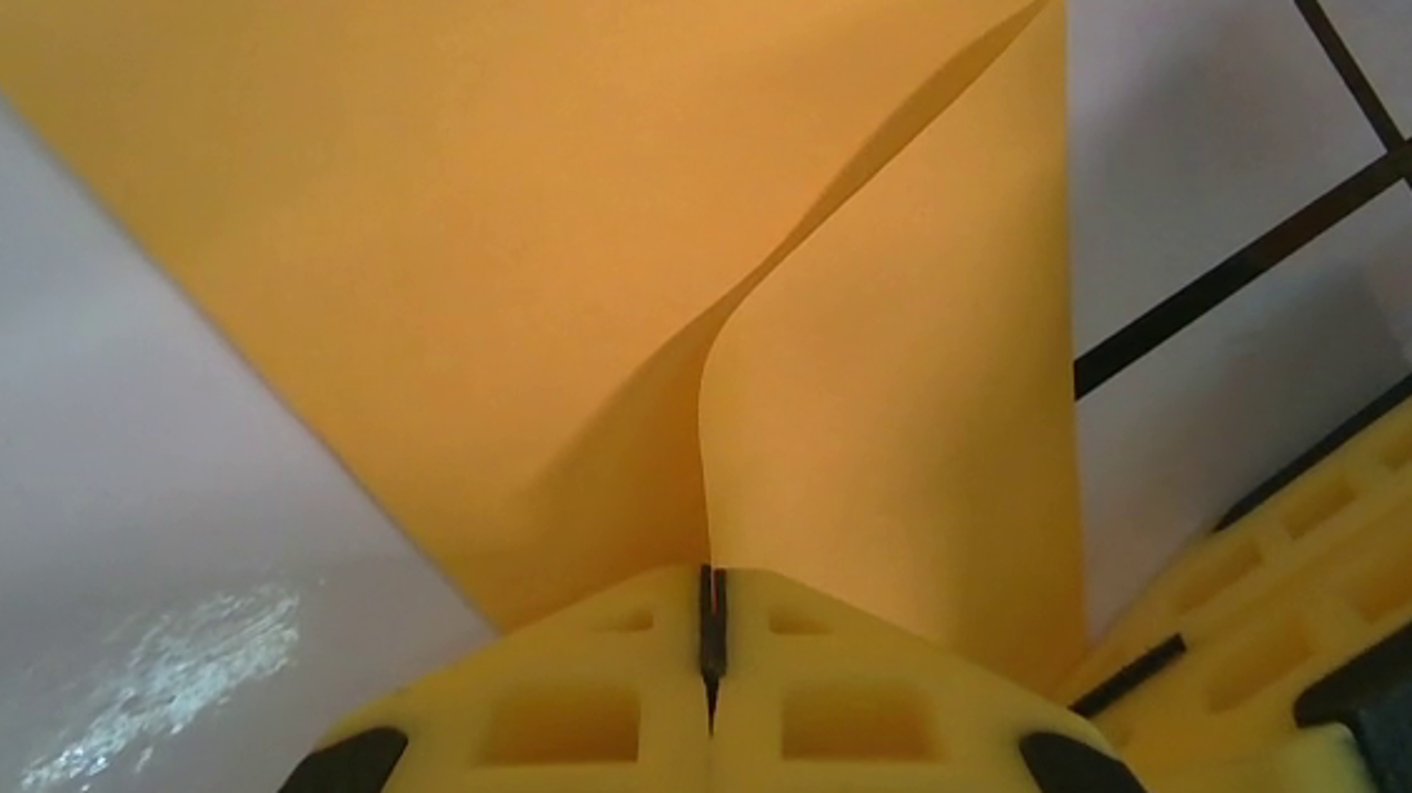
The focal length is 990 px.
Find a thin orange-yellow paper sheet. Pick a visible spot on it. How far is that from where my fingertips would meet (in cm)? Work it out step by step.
Where the fingertips would meet: pixel (713, 621), depth: about 9.4 cm
Thin orange-yellow paper sheet: pixel (572, 86), depth: about 10.6 cm
Ahead = object depth - fingertip depth = 10.6 - 9.4 = 1.2 cm
Right of the fingertips: about -1.5 cm
Down from the fingertips: about -5.3 cm
Total distance = sqrt(ahead^2 + right^2 + down^2) = sqrt(1.2^2 + (-1.5)^2 + (-5.3)^2) = 5.6 cm
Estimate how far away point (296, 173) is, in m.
0.097
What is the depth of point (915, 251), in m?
0.111
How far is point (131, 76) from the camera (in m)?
0.095
